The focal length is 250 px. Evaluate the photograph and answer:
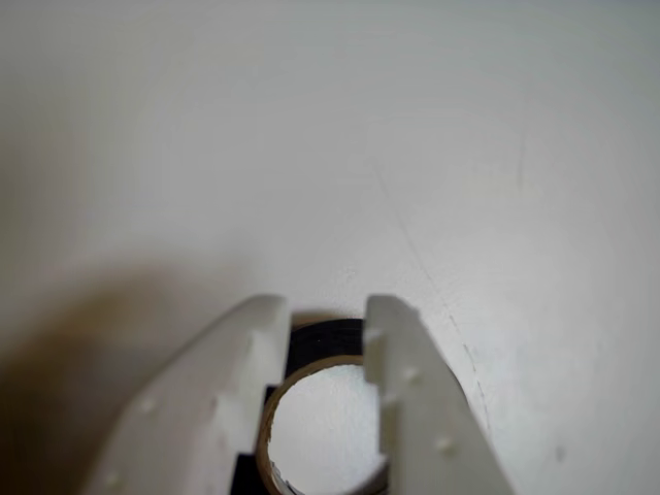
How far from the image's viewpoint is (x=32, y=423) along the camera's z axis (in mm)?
130

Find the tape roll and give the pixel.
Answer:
(325, 338)

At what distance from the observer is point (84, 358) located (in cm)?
13.5

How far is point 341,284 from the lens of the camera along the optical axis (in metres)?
0.152

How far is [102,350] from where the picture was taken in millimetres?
136
